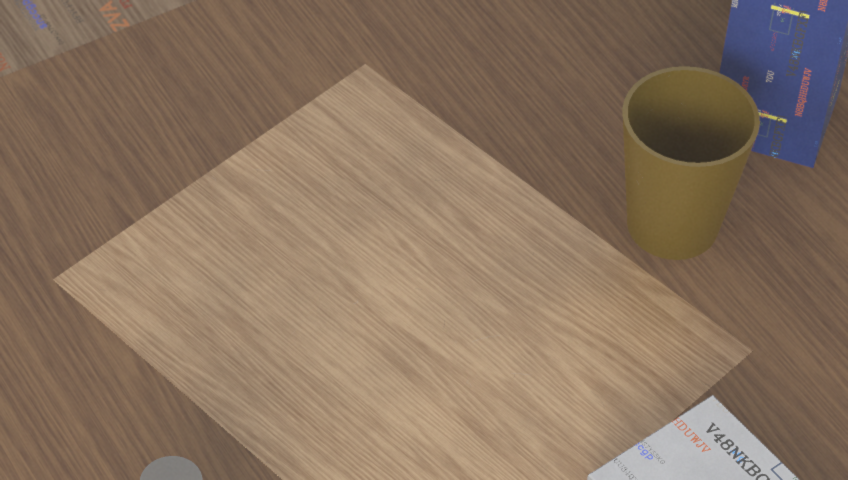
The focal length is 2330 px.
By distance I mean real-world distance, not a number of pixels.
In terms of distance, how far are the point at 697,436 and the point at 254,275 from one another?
29.2 centimetres

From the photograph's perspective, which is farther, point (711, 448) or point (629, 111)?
point (629, 111)

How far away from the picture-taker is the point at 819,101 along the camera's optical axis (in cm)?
142.4

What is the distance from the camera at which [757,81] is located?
56.28 inches

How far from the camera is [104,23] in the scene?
262.5 centimetres

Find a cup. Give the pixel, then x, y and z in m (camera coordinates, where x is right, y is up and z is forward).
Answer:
(685, 131), at (0.159, 0.066, 1.415)

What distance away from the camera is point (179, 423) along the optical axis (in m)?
1.328

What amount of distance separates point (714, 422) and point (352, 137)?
324mm

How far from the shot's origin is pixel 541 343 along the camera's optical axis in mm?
1372

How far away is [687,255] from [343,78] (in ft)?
0.848

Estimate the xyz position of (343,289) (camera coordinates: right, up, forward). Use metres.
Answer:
(-0.048, -0.030, 1.394)

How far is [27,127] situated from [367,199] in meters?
0.223

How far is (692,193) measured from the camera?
135.7 cm

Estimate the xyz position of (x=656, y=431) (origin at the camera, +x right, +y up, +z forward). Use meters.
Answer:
(0.128, -0.106, 1.283)

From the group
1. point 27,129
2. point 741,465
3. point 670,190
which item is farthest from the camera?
point 27,129

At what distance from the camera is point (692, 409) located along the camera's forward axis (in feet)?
4.241

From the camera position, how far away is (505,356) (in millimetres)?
1365

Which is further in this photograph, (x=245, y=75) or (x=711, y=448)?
(x=245, y=75)
